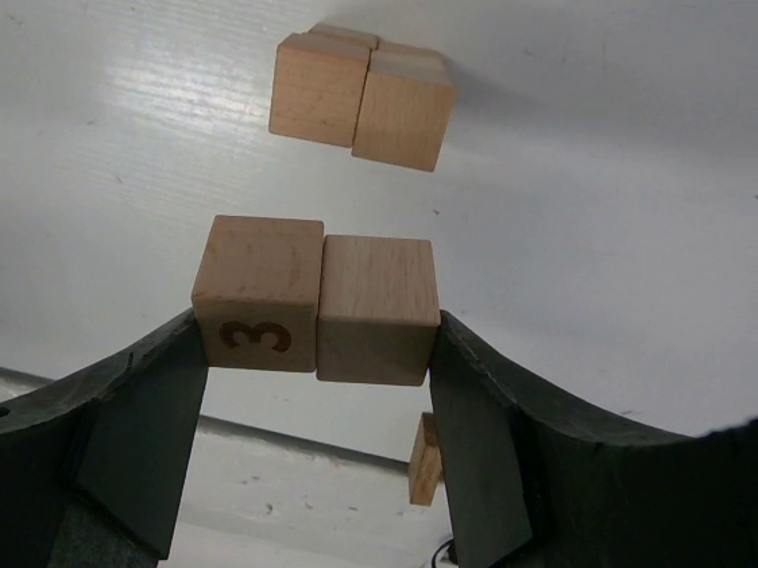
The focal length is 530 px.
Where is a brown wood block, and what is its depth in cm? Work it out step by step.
Location: (424, 468)
Edges: (424, 413), (424, 505)
Apparent size = 505 - 413 = 92 px
Actual size ≈ 6.5 cm
Depth = focal length · actual size / apparent size = 530 · 6.5 / 92 = 37.4 cm
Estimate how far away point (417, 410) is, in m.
0.36
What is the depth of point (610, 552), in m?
0.06
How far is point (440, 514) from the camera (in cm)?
40.6
